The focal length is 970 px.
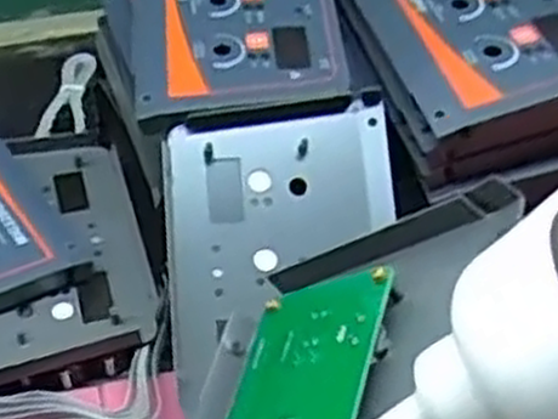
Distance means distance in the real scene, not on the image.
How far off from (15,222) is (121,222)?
0.220 ft

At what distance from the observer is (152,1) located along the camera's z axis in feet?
2.03

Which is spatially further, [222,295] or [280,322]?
[222,295]

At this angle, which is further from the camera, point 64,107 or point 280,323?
point 64,107

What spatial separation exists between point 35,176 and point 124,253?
0.305ft

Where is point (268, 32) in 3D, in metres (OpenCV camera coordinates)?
(-0.007, -0.108, 0.600)

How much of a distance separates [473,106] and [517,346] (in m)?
0.32

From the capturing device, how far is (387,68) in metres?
0.58

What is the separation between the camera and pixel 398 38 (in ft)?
1.94

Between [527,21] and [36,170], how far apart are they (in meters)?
0.32

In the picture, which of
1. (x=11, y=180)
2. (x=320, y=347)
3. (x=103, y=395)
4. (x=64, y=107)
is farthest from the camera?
(x=64, y=107)

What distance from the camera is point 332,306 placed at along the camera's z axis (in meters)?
0.36

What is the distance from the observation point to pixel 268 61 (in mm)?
584

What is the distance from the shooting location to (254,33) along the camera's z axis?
59.7 cm

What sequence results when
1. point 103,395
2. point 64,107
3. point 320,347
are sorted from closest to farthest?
point 320,347 → point 103,395 → point 64,107

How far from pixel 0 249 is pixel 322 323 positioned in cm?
27.2

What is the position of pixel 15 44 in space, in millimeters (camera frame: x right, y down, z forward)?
(-215, -135, 779)

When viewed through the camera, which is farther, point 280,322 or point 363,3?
point 363,3

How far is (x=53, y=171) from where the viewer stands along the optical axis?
63.5 cm

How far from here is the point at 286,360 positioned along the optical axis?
362 mm

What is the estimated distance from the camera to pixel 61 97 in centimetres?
70.3

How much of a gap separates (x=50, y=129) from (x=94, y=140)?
0.04 metres

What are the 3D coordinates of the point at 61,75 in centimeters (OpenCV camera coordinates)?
(-16.4, -10.1, 72.2)
